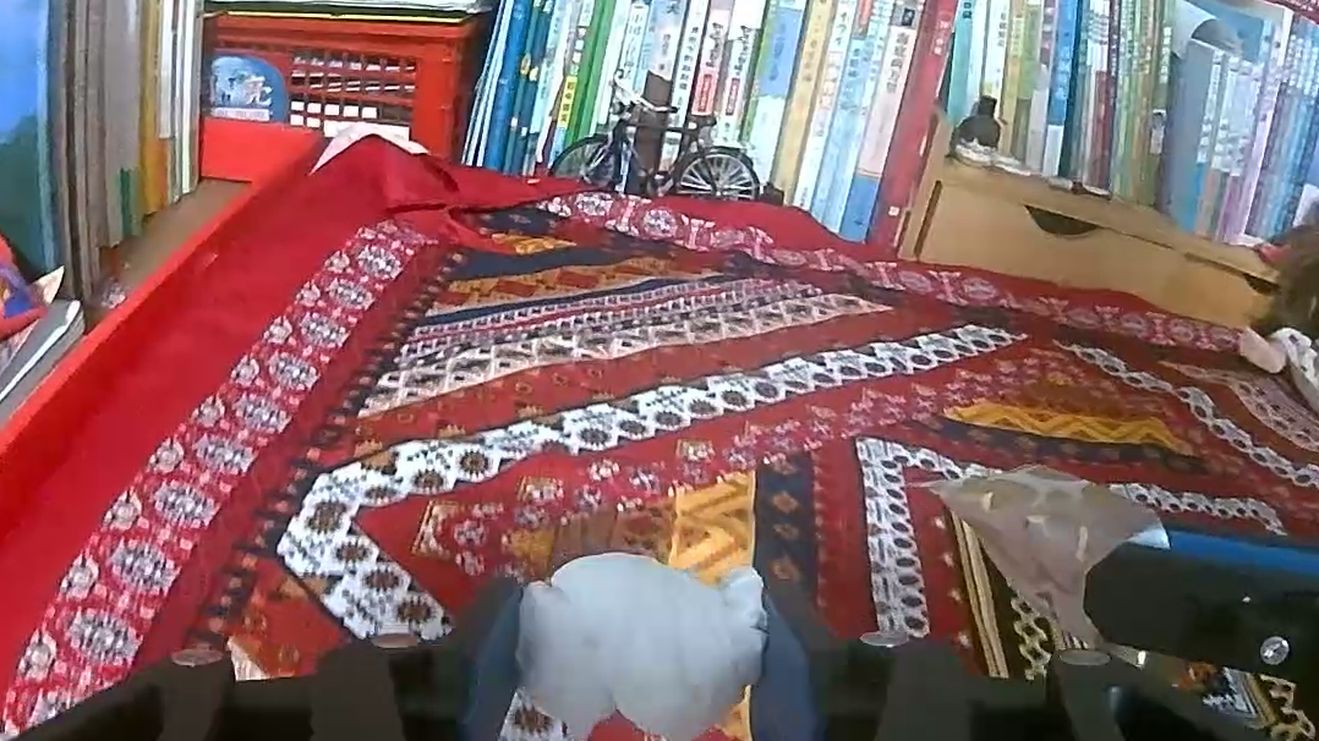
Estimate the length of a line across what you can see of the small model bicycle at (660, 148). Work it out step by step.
Real size ≈ 7.3 cm
Opposite edges: (653, 195), (668, 107)
Size in the image = sqrt((668 - 653)^2 + (195 - 107)^2) = 89 px
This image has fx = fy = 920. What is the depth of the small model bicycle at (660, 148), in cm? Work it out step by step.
Distance = focal length * real size / size in the image = 920 * 7.3 / 89 = 75.5 cm
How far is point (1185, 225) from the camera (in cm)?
73.1
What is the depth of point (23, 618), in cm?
27.3
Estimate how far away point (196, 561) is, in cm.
33.7
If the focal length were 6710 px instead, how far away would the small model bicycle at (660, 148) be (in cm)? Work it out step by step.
Distance = focal length * real size / size in the image = 6710 * 7.3 / 89 = 550.4 cm
